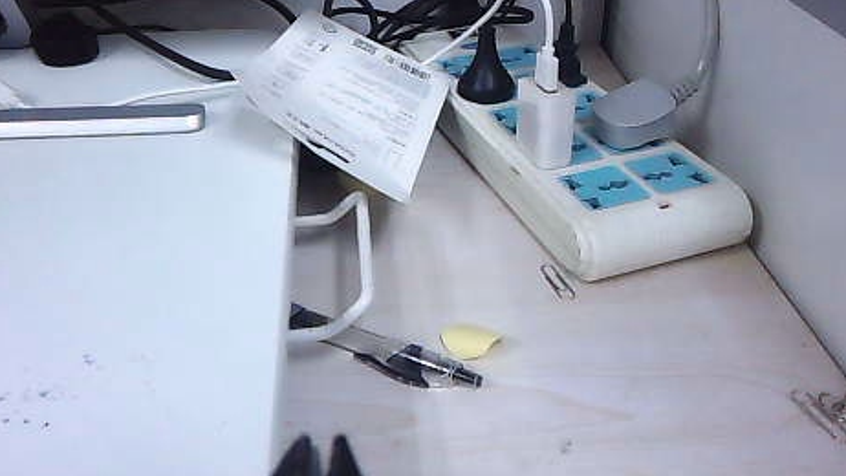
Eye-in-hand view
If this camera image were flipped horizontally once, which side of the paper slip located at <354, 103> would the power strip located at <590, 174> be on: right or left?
left
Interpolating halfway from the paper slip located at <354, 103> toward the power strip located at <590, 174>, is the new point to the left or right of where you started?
right
